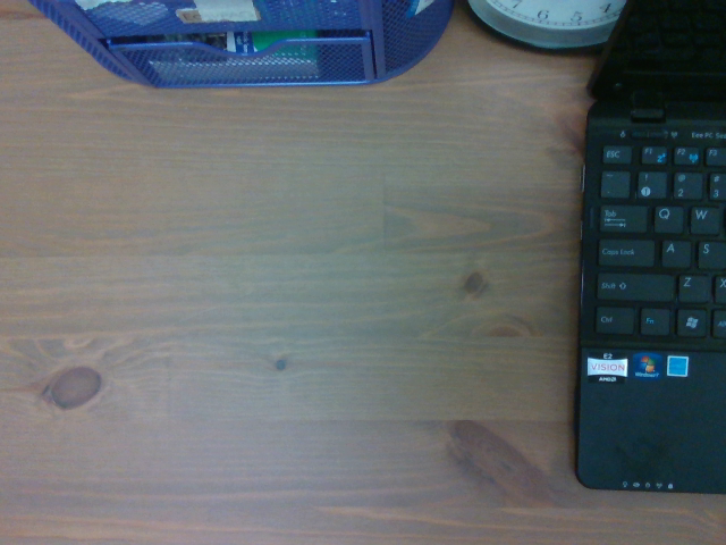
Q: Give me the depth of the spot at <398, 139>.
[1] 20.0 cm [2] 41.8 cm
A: [2]
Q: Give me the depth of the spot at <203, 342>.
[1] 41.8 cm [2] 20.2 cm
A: [1]
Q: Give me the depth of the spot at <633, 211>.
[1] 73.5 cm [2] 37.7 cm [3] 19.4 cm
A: [2]
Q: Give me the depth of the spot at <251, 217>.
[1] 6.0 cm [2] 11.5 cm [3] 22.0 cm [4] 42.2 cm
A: [4]
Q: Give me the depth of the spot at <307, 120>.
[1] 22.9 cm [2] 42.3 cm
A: [2]
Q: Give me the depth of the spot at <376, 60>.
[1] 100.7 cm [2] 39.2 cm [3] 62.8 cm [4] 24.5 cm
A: [2]
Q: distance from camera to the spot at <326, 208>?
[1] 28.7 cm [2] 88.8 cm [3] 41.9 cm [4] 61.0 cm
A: [3]
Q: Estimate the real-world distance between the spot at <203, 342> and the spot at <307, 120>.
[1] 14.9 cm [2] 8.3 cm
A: [1]
